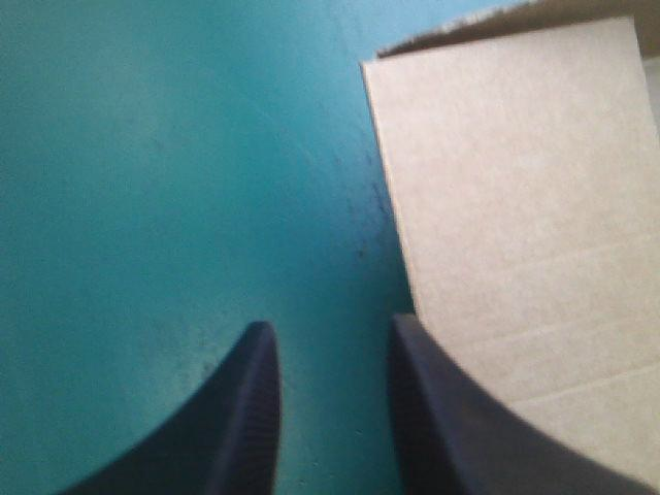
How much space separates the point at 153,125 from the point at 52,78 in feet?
0.229

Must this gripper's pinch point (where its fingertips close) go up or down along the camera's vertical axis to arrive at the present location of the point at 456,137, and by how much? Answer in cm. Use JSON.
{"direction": "up", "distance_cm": 5.4}

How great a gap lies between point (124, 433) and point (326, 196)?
0.181 meters

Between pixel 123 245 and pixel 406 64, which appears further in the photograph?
pixel 123 245

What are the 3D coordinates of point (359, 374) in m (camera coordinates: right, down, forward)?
(0.018, 0.082, 0.272)

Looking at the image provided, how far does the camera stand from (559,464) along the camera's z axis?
0.062m

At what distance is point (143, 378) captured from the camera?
295 millimetres

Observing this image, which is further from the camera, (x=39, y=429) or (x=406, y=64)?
(x=39, y=429)

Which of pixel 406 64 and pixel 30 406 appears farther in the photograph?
pixel 30 406

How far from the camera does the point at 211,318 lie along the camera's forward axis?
0.287 m

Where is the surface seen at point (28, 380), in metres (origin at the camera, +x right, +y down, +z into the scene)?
(-0.179, 0.095, 0.309)

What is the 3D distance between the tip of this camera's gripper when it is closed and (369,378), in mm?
161

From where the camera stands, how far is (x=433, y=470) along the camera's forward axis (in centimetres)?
7.5

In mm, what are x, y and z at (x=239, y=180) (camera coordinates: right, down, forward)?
(-48, -23, 283)

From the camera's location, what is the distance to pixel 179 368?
29.1 centimetres

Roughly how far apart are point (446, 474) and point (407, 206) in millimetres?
73

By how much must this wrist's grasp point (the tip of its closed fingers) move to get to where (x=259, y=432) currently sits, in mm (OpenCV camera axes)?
(-13, 6, -30)

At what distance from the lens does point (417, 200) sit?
0.429 ft

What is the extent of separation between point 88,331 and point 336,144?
18.2cm

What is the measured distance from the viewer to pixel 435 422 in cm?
7.5

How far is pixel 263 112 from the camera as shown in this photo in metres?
0.281

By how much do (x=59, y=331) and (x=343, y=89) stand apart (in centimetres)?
21.8

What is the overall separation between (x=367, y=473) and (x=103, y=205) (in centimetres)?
21.0

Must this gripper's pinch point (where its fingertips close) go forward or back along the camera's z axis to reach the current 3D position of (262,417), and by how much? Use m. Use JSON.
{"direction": "back", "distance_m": 0.027}

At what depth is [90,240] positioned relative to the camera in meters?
0.300
